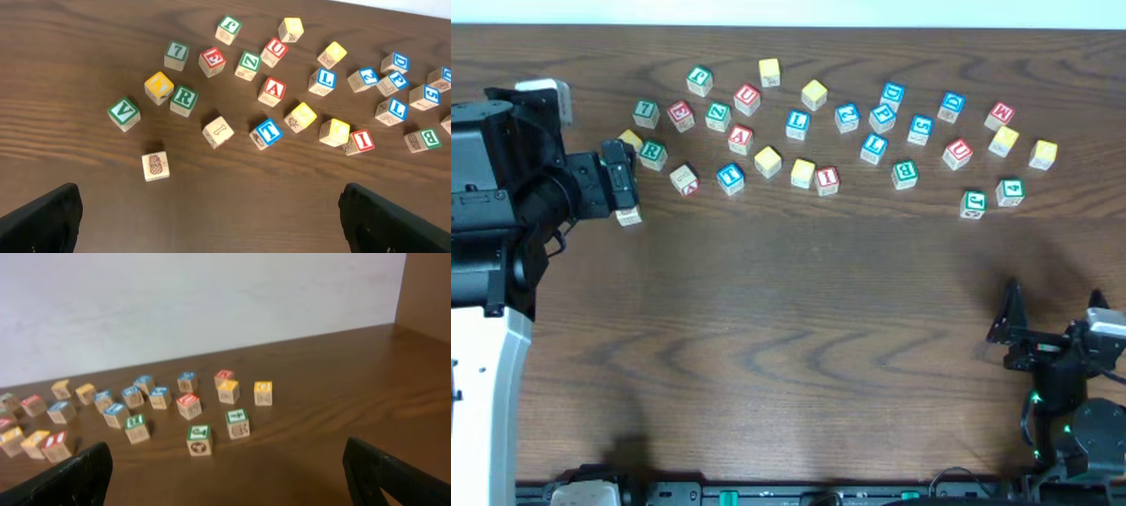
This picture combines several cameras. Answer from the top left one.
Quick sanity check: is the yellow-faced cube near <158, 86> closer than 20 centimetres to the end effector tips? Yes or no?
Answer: no
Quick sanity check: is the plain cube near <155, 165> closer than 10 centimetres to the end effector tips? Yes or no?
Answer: no
